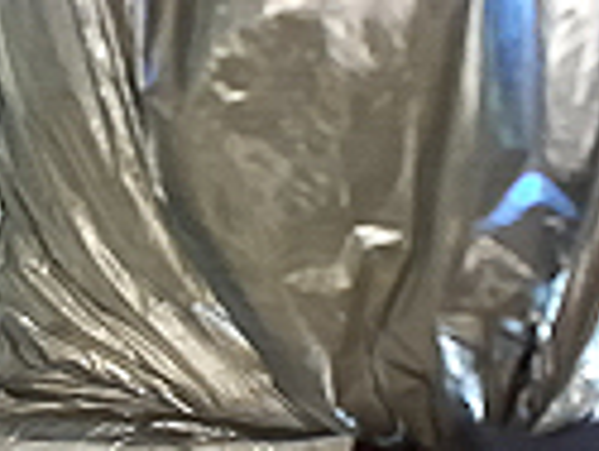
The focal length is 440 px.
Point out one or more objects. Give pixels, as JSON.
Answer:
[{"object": "dark trash bag", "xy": [285, 179]}]

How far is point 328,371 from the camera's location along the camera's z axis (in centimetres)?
13.2

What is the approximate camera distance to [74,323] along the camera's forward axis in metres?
0.164

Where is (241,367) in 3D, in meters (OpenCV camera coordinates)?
(-0.018, 0.046, 0.142)

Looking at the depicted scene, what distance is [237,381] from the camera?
0.473ft

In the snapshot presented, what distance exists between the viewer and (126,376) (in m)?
0.158

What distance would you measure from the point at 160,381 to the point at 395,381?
3.17 inches

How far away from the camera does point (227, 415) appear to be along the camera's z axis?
0.147 m

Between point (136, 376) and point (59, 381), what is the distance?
0.115 feet

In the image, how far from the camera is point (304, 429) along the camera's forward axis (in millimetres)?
143

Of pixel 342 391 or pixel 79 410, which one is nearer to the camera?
pixel 342 391

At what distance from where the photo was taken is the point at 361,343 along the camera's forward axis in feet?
0.428

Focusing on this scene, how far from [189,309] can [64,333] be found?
57mm

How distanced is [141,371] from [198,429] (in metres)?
0.028

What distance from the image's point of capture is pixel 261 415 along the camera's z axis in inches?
5.69

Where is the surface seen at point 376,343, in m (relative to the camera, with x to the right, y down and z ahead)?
(0.023, 0.035, 0.130)
